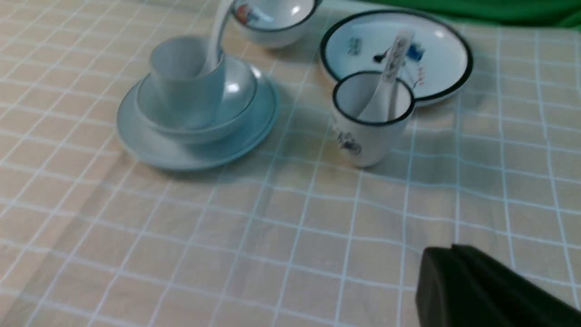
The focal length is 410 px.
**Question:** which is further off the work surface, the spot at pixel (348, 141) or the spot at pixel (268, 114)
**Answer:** It's the spot at pixel (348, 141).

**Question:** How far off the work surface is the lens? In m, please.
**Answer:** The camera is at 0.332 metres.

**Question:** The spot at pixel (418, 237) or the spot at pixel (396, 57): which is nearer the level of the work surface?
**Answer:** The spot at pixel (418, 237) is lower.

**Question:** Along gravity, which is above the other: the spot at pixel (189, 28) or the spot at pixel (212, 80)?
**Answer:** The spot at pixel (212, 80) is higher.

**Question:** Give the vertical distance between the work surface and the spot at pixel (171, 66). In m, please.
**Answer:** Its height is 0.076 metres.

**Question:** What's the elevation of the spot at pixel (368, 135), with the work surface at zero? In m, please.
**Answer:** Its height is 0.061 metres.

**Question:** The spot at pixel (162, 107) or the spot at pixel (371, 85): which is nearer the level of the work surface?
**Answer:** It's the spot at pixel (162, 107).

